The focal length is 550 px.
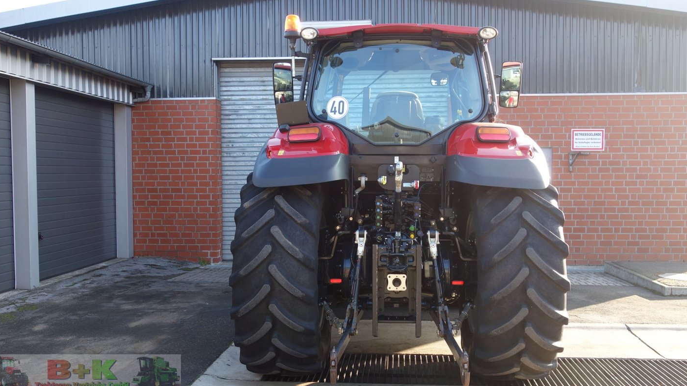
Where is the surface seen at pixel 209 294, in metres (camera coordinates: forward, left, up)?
(7.35, 1.78, -1.35)

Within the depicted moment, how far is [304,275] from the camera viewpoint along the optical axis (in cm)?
363

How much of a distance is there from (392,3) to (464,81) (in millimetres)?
5994

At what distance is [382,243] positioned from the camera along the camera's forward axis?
3772 millimetres

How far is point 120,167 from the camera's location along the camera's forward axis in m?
10.1

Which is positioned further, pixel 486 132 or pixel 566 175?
pixel 566 175

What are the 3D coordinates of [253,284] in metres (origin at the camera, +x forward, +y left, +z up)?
(3.65, 0.59, -0.61)

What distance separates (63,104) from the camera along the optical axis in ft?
28.8

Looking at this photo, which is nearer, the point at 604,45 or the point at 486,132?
the point at 486,132

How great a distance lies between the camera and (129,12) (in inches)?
400

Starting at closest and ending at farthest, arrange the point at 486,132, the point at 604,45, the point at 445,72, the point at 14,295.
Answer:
the point at 486,132, the point at 445,72, the point at 14,295, the point at 604,45

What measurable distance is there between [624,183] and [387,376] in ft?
23.3

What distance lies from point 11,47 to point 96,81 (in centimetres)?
190

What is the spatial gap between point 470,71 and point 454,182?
3.08ft

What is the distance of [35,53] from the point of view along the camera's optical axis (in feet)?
24.9

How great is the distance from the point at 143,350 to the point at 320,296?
199 centimetres

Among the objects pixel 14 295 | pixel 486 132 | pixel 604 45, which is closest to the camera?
pixel 486 132

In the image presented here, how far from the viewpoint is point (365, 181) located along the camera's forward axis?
164 inches

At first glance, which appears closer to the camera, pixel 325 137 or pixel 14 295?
pixel 325 137

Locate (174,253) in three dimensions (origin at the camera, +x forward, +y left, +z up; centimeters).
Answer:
(1009, 308, -111)

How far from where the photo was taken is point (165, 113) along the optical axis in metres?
10.0

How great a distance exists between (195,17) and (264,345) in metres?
7.95

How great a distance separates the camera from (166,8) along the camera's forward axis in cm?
1011
